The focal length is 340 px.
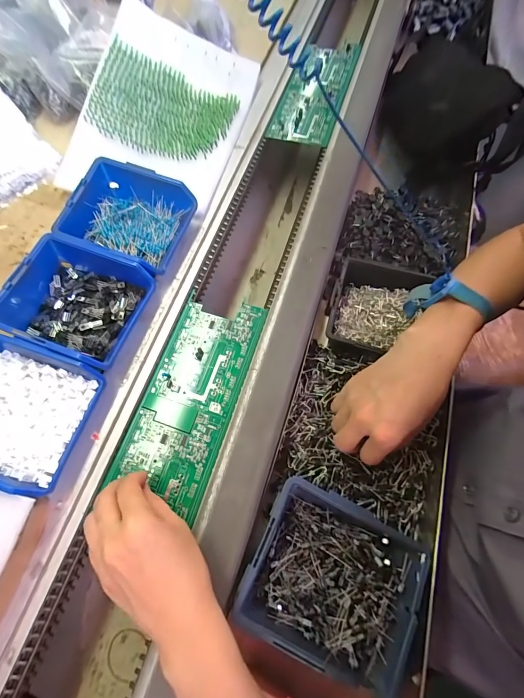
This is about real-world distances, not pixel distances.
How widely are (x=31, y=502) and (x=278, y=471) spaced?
23.1 cm

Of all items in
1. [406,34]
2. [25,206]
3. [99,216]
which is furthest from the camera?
[406,34]

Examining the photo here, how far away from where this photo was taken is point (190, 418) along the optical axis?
347 millimetres

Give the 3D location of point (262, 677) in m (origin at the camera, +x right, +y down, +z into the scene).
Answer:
(-0.003, 0.289, 0.316)

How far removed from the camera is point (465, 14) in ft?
2.12

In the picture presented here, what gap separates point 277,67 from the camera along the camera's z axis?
0.59 meters

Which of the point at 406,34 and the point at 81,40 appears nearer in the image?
the point at 81,40

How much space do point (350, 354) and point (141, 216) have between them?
1.000ft

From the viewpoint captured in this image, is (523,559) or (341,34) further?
(341,34)

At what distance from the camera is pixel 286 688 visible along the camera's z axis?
321 mm

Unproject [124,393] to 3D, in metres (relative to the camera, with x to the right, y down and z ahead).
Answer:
(-0.145, 0.044, 0.339)

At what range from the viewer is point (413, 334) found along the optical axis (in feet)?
1.05

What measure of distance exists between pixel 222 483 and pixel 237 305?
0.896 feet

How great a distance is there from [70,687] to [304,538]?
28.8 cm

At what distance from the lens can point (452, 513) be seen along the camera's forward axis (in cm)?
36.7

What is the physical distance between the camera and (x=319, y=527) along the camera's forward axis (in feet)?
1.09

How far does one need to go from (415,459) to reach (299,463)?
11.4 cm

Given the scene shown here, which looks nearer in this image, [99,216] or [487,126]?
[99,216]

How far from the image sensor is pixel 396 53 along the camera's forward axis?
0.57m

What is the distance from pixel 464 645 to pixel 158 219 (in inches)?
22.11

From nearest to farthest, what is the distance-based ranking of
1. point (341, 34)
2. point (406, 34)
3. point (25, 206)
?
1. point (25, 206)
2. point (406, 34)
3. point (341, 34)

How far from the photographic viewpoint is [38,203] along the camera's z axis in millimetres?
431

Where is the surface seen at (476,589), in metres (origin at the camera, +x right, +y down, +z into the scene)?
(0.195, 0.222, 0.348)
